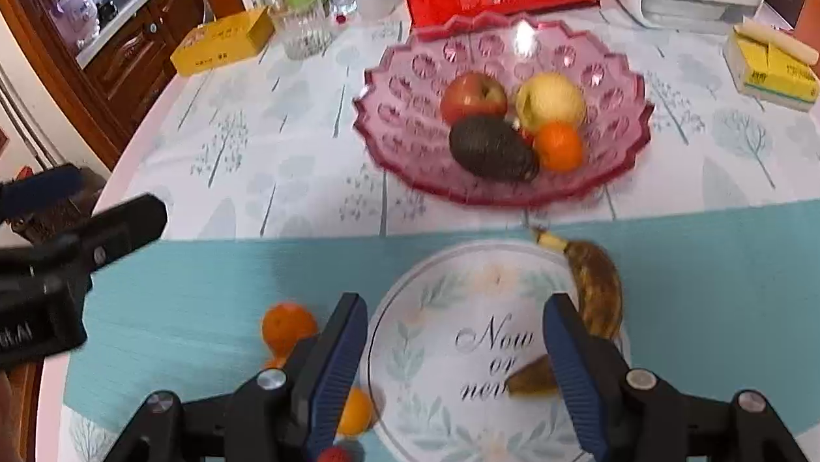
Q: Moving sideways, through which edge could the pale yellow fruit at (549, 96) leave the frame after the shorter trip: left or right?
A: right
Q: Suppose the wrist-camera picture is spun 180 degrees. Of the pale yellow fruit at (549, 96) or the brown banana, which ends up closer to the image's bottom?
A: the pale yellow fruit
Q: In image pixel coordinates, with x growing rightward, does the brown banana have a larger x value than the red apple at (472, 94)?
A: yes
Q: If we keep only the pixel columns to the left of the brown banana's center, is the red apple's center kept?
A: yes
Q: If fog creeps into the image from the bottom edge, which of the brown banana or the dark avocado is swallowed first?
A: the brown banana
